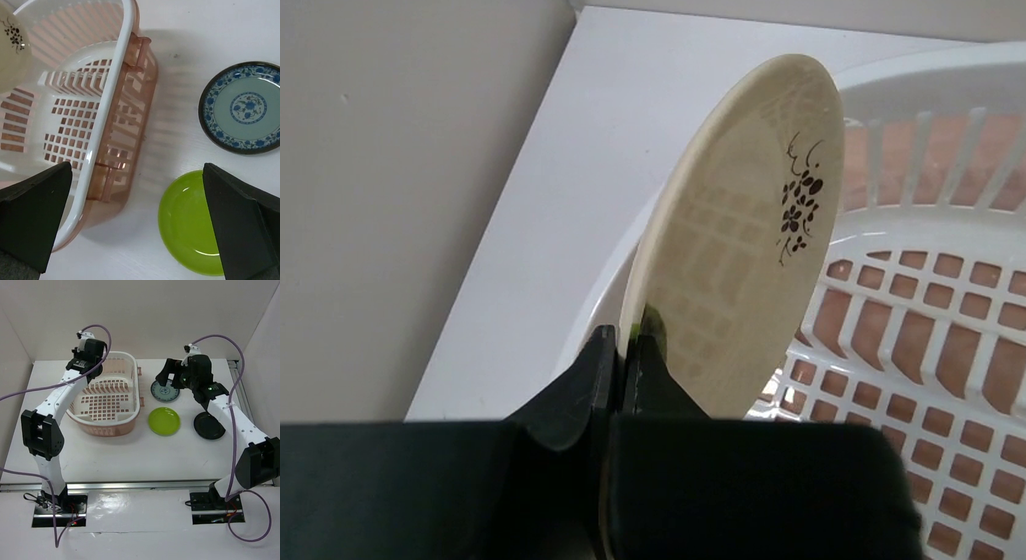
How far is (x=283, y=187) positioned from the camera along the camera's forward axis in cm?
35.8

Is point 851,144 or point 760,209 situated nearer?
point 760,209

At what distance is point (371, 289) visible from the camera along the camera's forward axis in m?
0.442

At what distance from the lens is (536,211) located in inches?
19.01

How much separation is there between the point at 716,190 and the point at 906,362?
22.0 centimetres

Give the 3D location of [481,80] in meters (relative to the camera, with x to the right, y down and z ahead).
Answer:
(-0.169, -0.197, 0.473)

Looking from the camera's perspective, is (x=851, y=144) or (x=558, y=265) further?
(x=558, y=265)

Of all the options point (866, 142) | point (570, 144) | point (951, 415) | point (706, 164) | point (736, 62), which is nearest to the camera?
point (706, 164)

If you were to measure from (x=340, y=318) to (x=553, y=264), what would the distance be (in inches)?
7.71

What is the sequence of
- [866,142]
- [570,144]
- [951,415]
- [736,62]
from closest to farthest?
[866,142] → [951,415] → [736,62] → [570,144]

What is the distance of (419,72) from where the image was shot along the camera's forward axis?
16.43 inches

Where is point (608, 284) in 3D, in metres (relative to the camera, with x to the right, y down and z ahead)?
(-0.022, 0.003, 0.245)

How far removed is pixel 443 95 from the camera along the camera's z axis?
0.444 m

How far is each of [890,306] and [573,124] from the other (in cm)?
34.1

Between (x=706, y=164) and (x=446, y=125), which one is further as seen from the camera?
(x=446, y=125)

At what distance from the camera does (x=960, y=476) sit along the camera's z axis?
0.295m

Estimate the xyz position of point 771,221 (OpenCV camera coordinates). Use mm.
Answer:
(49, -24, 200)

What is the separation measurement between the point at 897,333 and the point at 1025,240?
0.098 m

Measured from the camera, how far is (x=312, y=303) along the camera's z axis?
1.314 feet

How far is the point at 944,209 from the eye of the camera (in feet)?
1.030

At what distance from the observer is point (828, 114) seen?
0.177 m

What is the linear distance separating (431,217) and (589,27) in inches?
10.19

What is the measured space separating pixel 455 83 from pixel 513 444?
1.601ft
